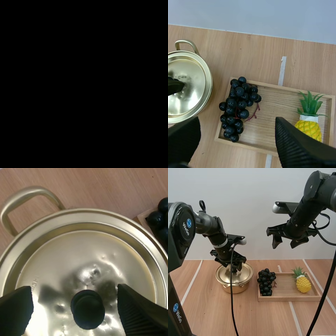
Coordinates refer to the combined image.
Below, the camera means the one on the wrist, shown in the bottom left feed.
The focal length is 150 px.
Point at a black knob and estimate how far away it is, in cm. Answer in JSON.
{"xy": [87, 308], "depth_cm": 10.7}
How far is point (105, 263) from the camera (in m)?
0.139
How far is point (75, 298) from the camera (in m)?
0.118
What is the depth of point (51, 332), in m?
0.134
